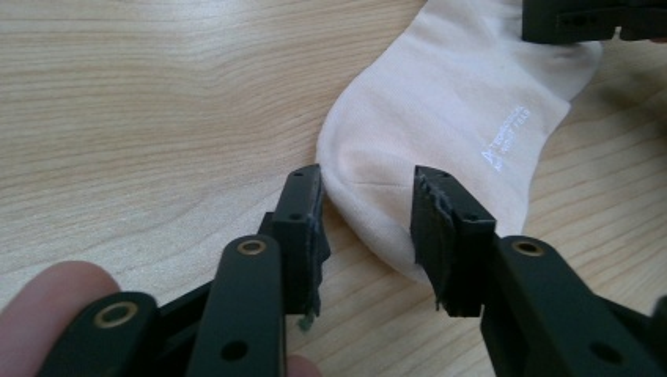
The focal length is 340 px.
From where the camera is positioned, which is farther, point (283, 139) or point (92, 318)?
point (283, 139)

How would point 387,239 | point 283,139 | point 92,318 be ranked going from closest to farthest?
point 92,318 → point 387,239 → point 283,139

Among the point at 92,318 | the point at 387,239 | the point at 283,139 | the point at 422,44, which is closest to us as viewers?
the point at 92,318

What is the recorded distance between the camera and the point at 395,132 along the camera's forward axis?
12.3 cm

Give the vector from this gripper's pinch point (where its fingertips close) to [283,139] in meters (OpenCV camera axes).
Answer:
(-0.027, -0.025, 0.007)

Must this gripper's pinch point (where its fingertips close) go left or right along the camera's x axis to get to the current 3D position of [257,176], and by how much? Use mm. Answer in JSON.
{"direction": "left", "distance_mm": 35}

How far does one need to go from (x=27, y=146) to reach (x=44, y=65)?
0.096 feet

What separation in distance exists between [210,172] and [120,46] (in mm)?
56

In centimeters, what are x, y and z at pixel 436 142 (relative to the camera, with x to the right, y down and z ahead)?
(3.9, -1.8, 12.9)

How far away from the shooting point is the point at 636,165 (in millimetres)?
171

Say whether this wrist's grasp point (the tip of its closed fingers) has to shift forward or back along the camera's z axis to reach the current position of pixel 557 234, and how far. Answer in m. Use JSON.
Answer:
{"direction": "forward", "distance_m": 0.025}

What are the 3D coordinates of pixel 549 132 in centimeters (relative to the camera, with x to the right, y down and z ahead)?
(10.3, -2.7, 16.1)

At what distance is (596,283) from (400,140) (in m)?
0.098

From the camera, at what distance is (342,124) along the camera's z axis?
117 millimetres

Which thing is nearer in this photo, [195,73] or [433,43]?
[195,73]

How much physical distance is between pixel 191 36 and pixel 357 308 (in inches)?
4.47

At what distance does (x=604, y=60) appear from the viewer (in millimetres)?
202

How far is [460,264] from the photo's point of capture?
0.073 metres

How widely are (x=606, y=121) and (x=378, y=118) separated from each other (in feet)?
0.457

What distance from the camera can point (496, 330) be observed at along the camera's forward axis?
0.070 metres

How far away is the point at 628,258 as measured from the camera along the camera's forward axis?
0.475ft

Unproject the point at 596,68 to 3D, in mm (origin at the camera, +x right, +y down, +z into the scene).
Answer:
(144, -66, 186)

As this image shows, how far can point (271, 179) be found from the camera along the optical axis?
113mm

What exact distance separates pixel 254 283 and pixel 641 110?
0.237 meters

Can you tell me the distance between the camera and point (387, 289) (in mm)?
110

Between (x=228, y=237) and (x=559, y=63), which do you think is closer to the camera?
(x=228, y=237)

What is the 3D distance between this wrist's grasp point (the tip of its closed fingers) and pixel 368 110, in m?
0.037
